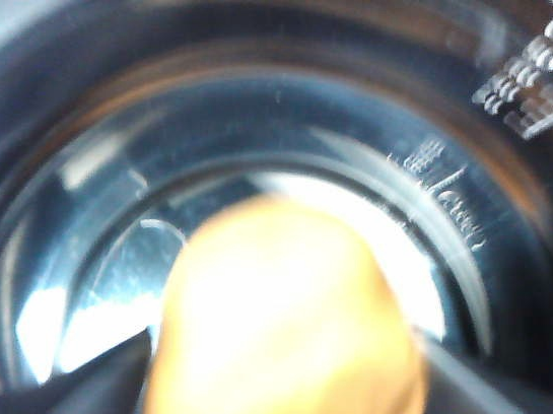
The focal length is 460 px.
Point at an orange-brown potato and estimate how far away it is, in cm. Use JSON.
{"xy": [287, 349], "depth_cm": 8.4}
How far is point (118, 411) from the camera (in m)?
0.112
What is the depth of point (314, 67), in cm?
13.2
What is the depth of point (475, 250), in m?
0.148
